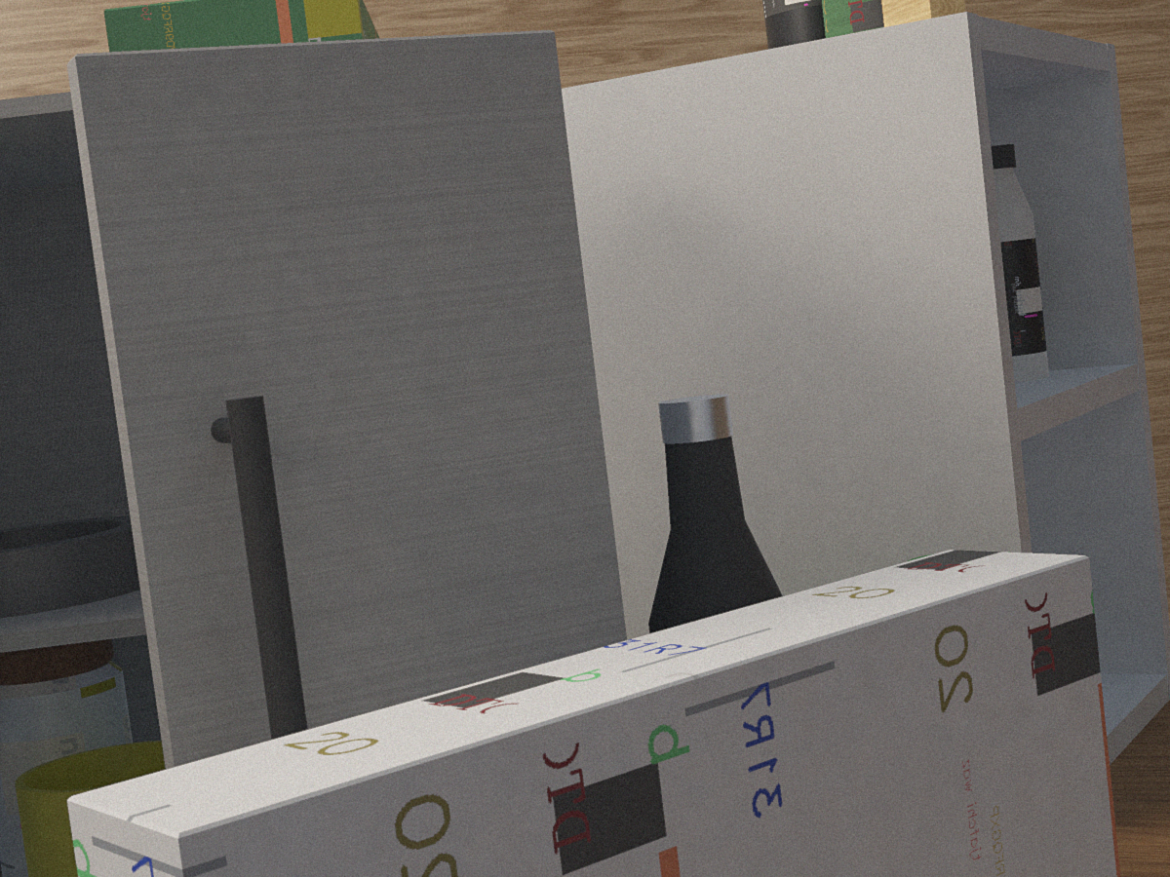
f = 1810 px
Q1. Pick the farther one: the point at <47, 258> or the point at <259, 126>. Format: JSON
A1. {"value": "point at <47, 258>"}

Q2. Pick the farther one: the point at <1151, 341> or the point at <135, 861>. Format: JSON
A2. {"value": "point at <1151, 341>"}

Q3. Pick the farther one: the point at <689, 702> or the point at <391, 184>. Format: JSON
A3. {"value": "point at <391, 184>"}

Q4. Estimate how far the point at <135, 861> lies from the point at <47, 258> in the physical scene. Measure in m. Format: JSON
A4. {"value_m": 0.559}

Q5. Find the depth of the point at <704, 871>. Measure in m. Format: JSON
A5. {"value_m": 0.434}

